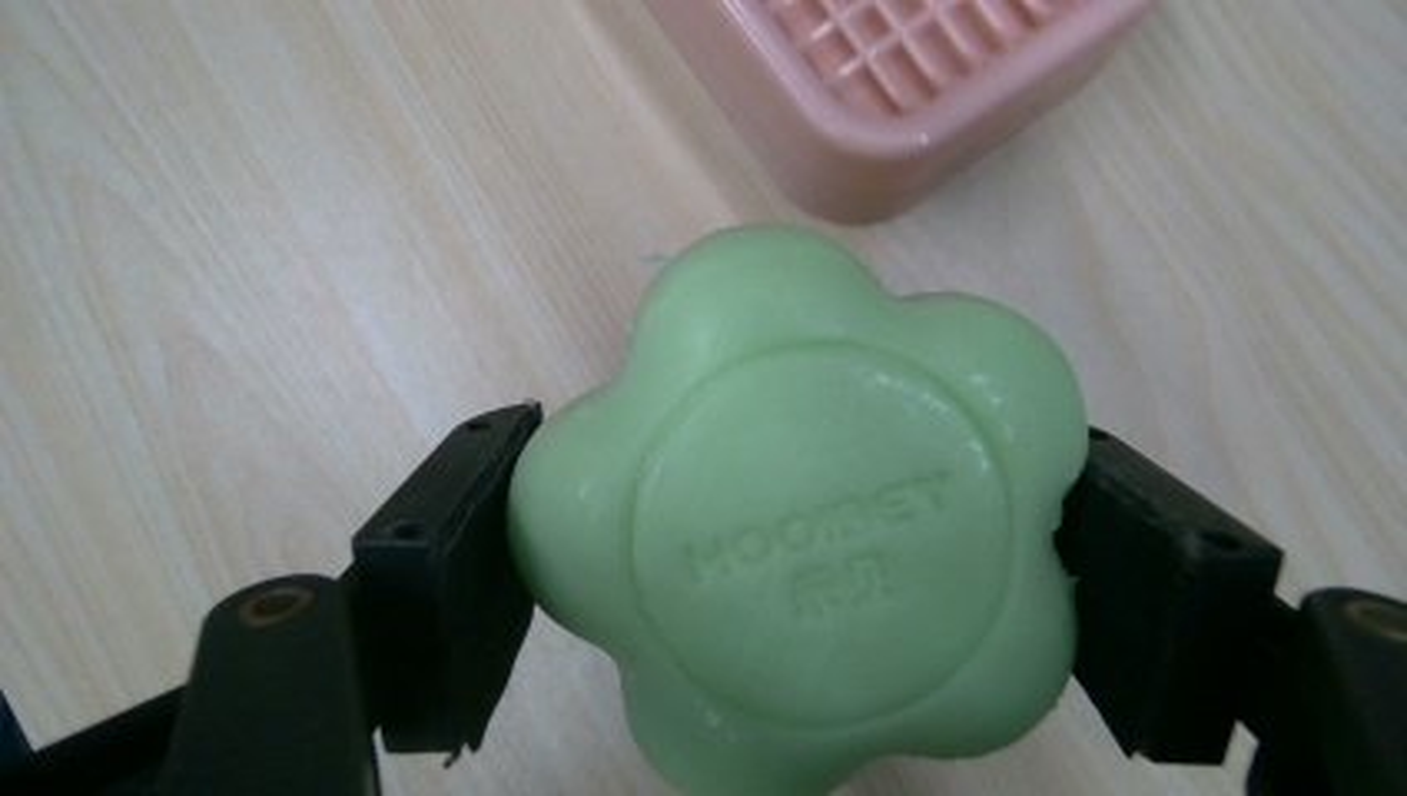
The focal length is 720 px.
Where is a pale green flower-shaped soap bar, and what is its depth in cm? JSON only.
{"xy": [784, 505], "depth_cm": 6.8}
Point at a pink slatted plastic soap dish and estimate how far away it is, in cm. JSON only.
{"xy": [871, 91], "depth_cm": 14.8}
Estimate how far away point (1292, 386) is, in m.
0.16
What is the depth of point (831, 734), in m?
0.07
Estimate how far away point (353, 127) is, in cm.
16.3
